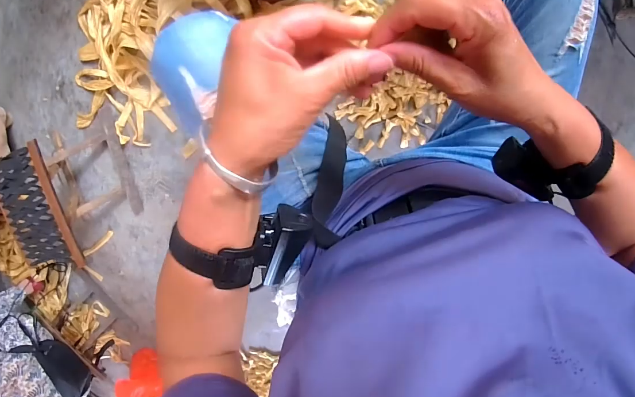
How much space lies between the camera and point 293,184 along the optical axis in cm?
38.6

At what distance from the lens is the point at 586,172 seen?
0.20 m

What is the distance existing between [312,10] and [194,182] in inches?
4.95

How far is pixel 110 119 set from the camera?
85.1 centimetres

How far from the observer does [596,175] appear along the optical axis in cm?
20.1

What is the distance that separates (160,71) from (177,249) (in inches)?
7.60

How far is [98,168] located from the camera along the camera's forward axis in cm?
93.5

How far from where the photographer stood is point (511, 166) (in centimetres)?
26.4

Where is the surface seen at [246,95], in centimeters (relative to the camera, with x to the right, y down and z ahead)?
(-3.7, -5.5, 17.9)

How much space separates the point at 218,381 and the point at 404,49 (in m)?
0.26

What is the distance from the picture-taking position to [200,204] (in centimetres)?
21.3

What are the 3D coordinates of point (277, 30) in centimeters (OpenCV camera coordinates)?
(-2.1, -9.1, 17.4)

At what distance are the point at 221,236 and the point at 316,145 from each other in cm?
20.9

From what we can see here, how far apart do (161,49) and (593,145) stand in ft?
1.27

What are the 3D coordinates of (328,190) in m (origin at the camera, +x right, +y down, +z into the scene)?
(0.012, -0.009, 0.382)

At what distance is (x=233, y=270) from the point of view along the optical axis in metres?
0.24

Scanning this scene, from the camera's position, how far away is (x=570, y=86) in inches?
12.01
